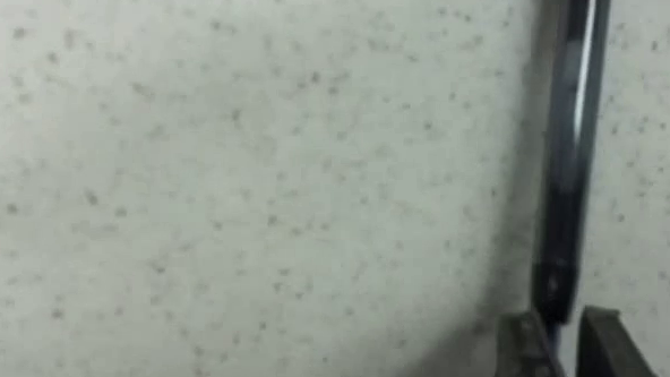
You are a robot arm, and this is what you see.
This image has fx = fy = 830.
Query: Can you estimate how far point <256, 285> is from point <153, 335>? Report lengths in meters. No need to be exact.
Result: 0.02 m
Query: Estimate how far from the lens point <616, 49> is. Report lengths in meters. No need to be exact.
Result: 0.18 m
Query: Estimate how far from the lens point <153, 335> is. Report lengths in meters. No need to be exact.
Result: 0.17 m
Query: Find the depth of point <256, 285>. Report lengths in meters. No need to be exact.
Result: 0.18 m
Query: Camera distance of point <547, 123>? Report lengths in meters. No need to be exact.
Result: 0.18 m
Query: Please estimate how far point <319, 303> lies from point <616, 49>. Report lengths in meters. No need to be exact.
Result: 0.09 m
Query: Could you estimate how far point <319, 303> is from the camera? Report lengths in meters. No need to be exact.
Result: 0.18 m
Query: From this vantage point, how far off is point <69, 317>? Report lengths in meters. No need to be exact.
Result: 0.17 m
